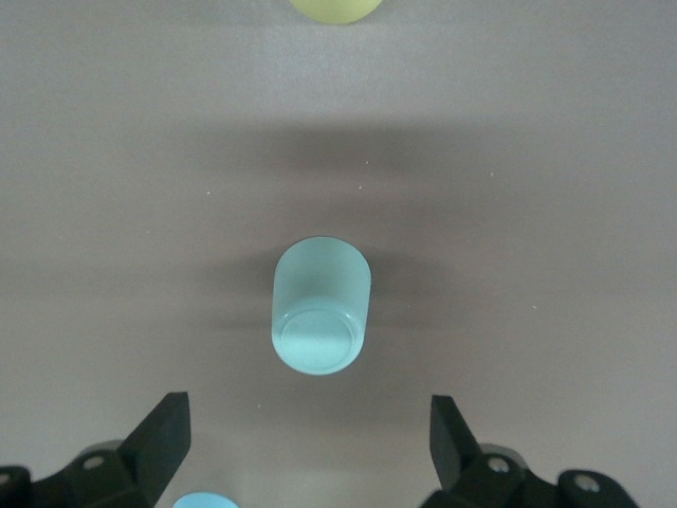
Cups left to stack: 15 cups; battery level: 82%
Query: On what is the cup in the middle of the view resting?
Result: The cup is resting on a plain grey surface.
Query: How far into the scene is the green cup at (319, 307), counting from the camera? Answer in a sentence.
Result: Looking through the camera, the green cup at (319, 307) is about 24 centimeters away.
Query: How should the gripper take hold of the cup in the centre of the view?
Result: It should centre its fingers on either side of the cup and close them gently so that the cup is neither crushed nor tipped over.
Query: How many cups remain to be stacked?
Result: 15 cups
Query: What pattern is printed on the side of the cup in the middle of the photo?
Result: None; its side is plain.
